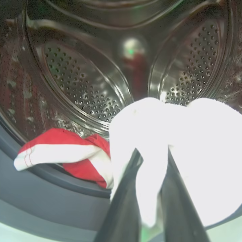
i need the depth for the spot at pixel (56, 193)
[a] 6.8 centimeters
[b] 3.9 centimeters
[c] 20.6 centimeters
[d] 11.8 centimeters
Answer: c
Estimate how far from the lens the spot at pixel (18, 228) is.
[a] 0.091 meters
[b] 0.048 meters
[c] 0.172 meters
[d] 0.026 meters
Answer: c
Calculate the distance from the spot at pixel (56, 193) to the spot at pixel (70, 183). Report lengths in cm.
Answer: 1.7 centimeters.
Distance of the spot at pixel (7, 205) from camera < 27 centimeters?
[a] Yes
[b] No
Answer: a
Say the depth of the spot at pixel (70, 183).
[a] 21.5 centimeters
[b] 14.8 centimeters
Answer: a
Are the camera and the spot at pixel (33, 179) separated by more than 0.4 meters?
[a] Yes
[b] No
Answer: b
